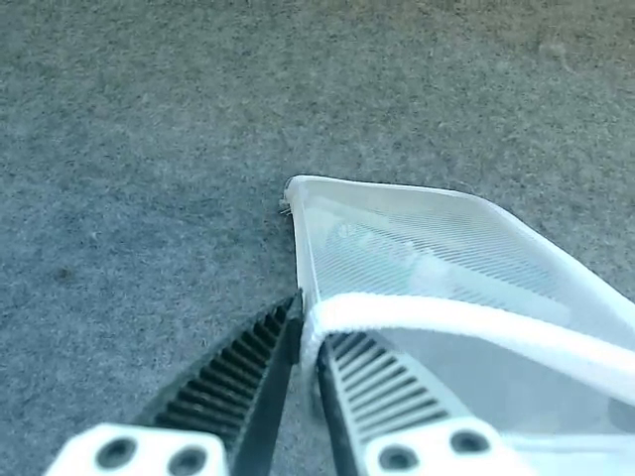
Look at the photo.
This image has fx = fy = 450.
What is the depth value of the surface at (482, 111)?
34.2 centimetres
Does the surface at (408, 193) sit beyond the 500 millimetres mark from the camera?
No
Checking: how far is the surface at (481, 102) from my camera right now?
34.5 centimetres
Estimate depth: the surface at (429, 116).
33.9 centimetres
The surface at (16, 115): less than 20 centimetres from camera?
No
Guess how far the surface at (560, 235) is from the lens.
30.7 centimetres
